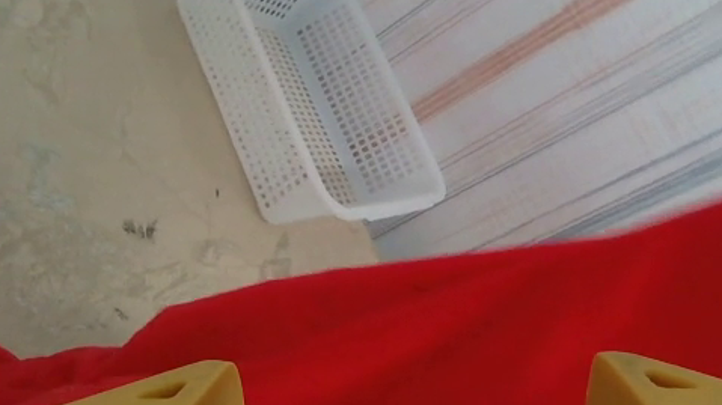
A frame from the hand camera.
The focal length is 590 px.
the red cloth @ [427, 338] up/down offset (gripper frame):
down by 5.2 centimeters
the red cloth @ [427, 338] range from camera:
17.7 centimeters
